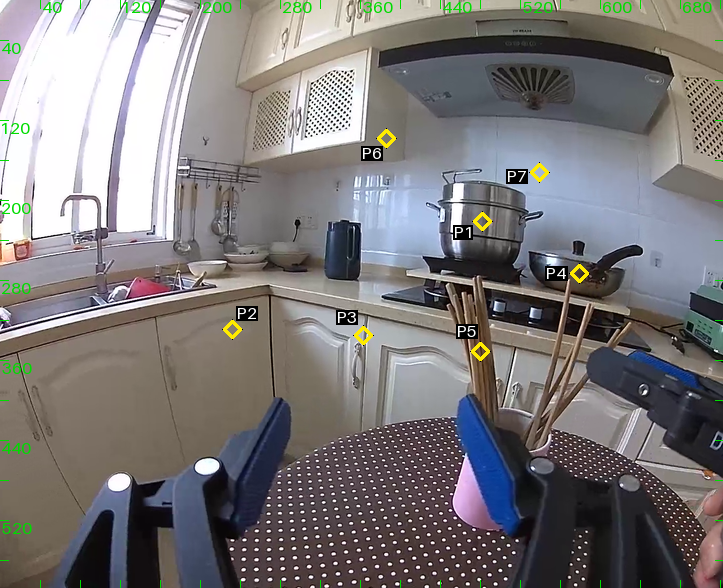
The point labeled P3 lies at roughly 90.4 cm from the camera.
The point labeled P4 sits 69.2 cm from the camera.
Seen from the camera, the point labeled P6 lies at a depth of 123.3 cm.
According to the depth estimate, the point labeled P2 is 97.8 cm from the camera.
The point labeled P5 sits 27.4 cm from the camera.
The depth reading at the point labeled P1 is 87.2 cm.
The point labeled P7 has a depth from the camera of 105.9 cm.
